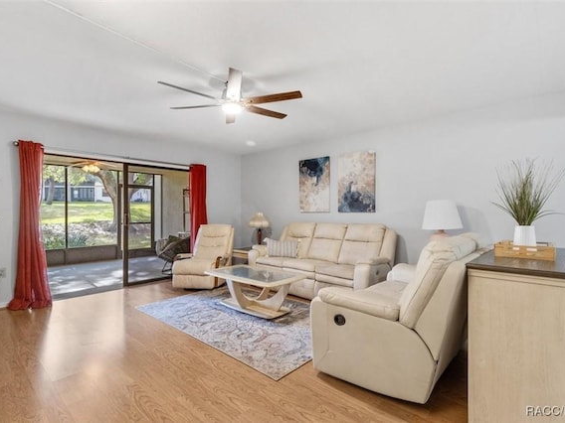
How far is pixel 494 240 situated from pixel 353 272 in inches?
63.4

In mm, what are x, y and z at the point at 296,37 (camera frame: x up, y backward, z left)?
(1182, -2024, -98)

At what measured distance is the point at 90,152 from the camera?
421 cm

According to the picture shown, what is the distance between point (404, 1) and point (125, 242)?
469cm

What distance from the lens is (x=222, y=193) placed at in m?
5.93

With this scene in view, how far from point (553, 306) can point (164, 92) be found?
10.9 ft

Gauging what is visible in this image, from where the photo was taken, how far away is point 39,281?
368 cm

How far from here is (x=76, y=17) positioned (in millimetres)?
1814

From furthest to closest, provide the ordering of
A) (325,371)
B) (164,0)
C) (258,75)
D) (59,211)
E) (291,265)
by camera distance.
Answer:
1. (59,211)
2. (291,265)
3. (258,75)
4. (325,371)
5. (164,0)

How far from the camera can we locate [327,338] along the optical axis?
2.05m

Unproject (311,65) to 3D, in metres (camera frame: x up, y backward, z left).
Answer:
(1.19, -2.42, -0.24)

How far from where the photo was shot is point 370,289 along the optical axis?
2706 mm

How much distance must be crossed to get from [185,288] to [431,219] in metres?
3.47

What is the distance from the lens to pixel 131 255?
22.4 feet

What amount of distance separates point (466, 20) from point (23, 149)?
183 inches

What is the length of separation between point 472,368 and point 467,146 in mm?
2837

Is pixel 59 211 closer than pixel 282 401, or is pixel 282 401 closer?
pixel 282 401

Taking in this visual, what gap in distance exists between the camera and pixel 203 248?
486 centimetres

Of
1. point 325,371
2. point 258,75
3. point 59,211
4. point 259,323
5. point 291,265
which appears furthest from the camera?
point 59,211

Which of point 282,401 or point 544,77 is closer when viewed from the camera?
point 282,401

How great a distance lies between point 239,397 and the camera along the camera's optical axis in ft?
6.23

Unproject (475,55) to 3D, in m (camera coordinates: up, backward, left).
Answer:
(1.20, -2.29, -1.48)
